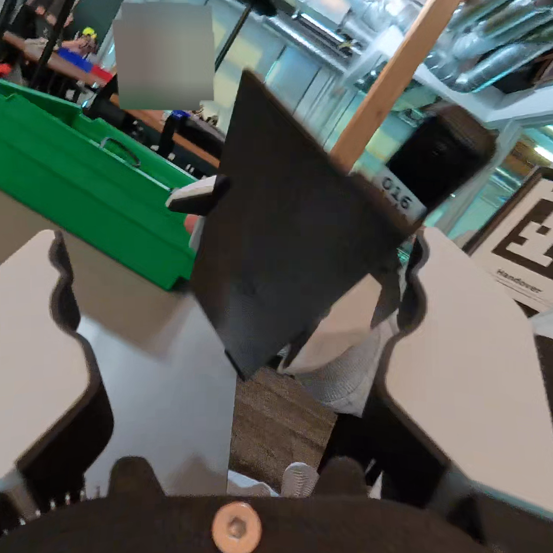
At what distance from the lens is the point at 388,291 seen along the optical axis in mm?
240

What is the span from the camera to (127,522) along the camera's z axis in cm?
5.1

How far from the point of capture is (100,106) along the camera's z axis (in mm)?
3212

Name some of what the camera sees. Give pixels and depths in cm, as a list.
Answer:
- plate (284, 237): 16.0 cm

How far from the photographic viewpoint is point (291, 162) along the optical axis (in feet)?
0.470

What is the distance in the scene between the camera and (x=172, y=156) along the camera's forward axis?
1757mm

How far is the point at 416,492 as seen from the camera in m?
0.072

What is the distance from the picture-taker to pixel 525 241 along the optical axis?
0.834 metres

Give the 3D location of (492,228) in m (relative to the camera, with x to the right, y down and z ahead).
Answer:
(0.438, -0.104, 0.881)

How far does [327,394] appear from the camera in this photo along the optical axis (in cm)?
37.5

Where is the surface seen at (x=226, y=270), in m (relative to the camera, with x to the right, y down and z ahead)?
(-0.026, -0.004, 0.201)

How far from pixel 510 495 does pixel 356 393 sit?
32.5 cm
